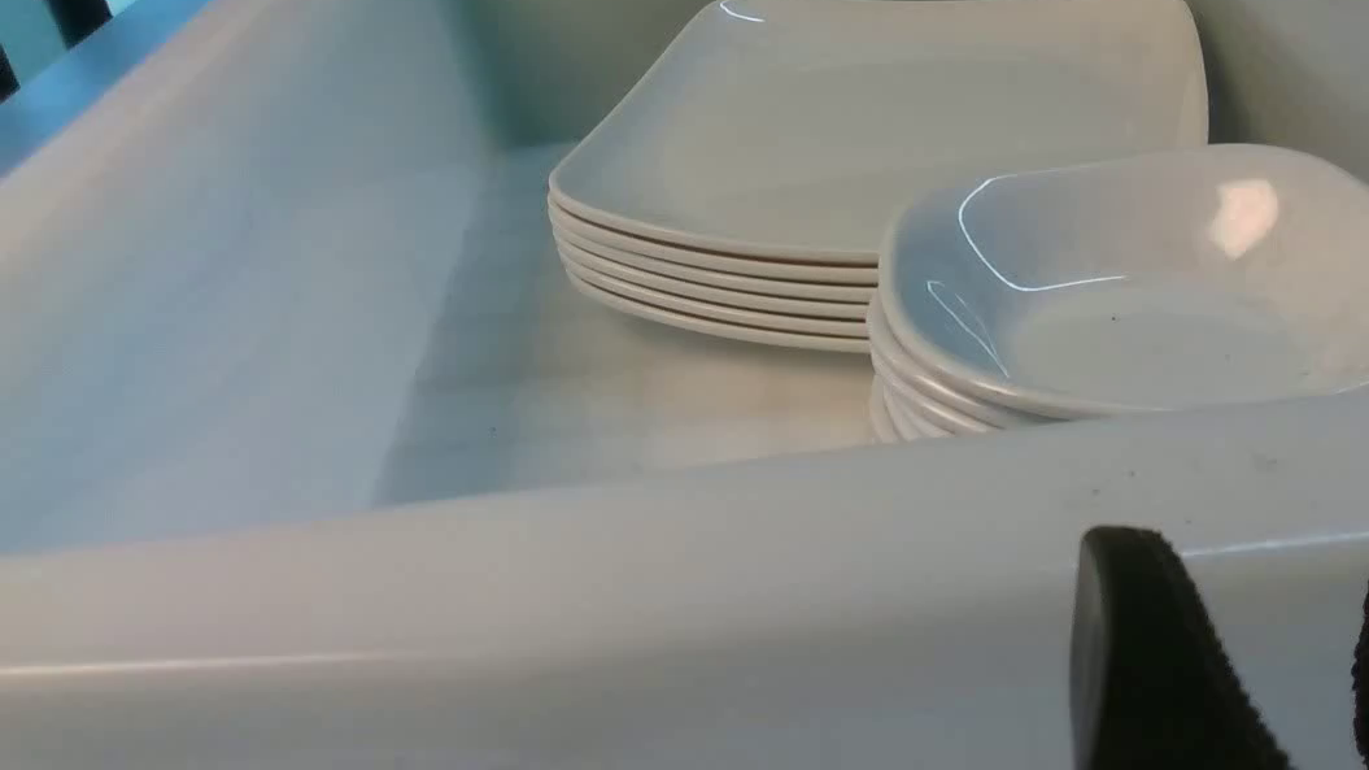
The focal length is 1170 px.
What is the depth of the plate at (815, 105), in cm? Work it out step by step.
Physical size ~ 23.3 cm
Opposite edges: (591, 133), (1207, 121)
Size in pixels = sqrt((1207 - 591)**2 + (133 - 121)**2) = 616 px
Distance from the camera = focal length * physical size / size in pixels = 1170 * 23.3 / 616 = 44.3 cm
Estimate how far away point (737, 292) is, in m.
0.388
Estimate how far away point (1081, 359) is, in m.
0.267
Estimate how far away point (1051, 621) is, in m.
0.139
